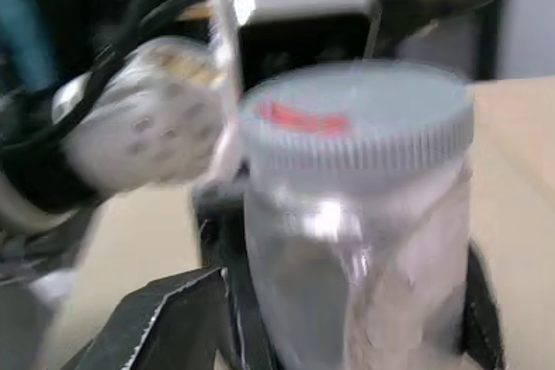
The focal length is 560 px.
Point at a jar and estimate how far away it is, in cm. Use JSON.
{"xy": [357, 200], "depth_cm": 9.5}
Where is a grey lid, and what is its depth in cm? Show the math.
Location: (332, 134)
Edge pixels: (240, 134), (473, 110)
Apparent size = √((473 − 240)² + (134 − 110)²) = 234 px
Physical size ≈ 4.3 cm
Distance = focal length × physical size / apparent size = 560 × 4.3 / 234 = 10.3 cm
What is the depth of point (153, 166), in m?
0.252
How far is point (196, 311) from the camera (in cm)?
8.3
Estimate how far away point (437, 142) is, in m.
0.096
